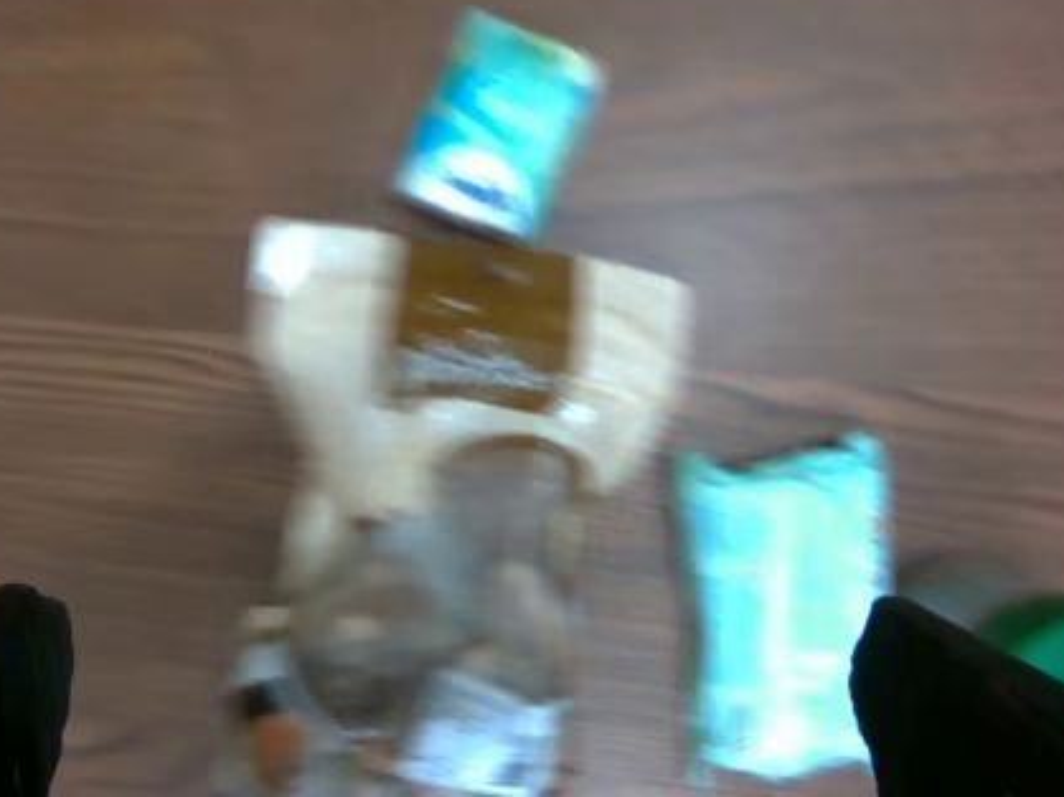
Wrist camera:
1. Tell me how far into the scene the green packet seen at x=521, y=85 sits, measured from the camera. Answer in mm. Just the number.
301
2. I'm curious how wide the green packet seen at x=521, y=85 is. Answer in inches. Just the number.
2.1
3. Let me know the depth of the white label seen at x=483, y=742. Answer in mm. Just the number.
290
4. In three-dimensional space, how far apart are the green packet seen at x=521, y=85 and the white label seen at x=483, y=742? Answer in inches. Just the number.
9.3
